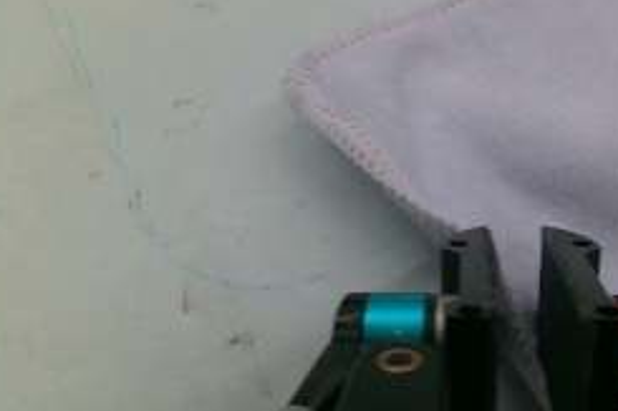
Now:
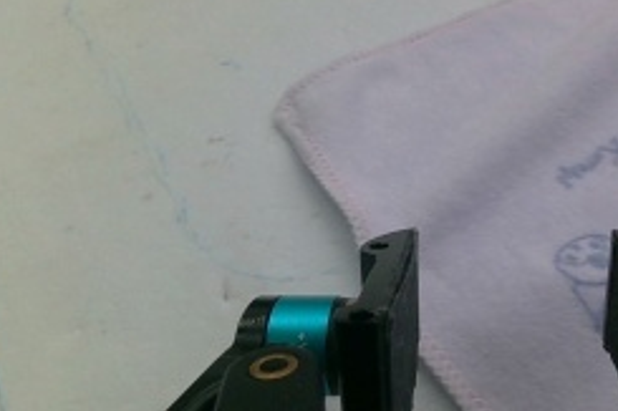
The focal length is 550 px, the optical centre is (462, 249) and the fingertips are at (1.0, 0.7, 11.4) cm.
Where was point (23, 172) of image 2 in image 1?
out of view
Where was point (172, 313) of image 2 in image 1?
[116, 329]
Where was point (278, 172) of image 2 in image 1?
[259, 145]
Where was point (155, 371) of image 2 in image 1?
[89, 407]
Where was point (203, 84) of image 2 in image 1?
[171, 31]
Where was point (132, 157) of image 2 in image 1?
[78, 123]
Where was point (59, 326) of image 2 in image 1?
out of view
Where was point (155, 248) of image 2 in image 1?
[99, 242]
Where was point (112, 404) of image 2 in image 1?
out of view
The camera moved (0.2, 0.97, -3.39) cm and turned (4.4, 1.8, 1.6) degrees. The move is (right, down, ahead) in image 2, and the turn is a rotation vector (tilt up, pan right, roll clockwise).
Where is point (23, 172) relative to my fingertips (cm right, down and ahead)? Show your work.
Match in image 1: out of view, so can't triangulate
Estimated depth: about 16.0 cm
Right of the camera = (x - centre x) * depth / focal length = (23 - 462) * 16.0 / 550 = -12.8 cm
Down from the camera = (y - centre y) * depth / focal length = (172 - 249) * 16.0 / 550 = -2.2 cm
From the fingertips = (right, down, depth) - fingertips = (-12.8, -2.2, 16.0) - (1.0, 0.7, 11.4) = (-13.8, -2.9, 4.6) cm
Between the fingers? no
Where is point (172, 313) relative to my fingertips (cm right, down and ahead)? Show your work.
Match in image 1: (116, 329)
Lens distortion: small
With the camera's turn undone = (116, 329) rotated by (-4.4, -1.8, -1.6) degrees = (89, 385)
Parallax in x = 89 - 172 = -83 px
Pixels from centre = 89 - 462 = -373 px
Depth = (focal length * move right - pixels from centre * move ahead) / parallax = (550 * 0.2 - (-373) * (-3.39)) / (-83) = (110 - 1264.47) / (-83) = -1154.47 / (-83) = 13.9 cm
Right of the camera = (x - centre x) * depth / focal length = (172 - 462) * 13.9 / 550 = -7.3 cm
Down from the camera = (y - centre y) * depth / focal length = (313 - 249) * 13.9 / 550 = 1.6 cm
From the fingertips = (right, down, depth) - fingertips = (-7.3, 1.6, 13.9) - (1.0, 0.7, 11.4) = (-8.3, 0.9, 2.5) cm
Between the fingers? no
